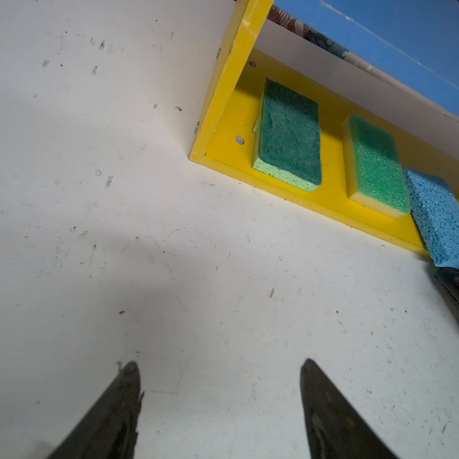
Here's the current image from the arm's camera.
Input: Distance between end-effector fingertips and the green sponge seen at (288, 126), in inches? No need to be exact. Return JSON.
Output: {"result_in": 9}
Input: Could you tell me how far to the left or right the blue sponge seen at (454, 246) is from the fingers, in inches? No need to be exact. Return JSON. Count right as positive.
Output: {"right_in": 11}
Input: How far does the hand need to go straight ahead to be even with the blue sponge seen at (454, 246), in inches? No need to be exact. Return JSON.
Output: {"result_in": 7}
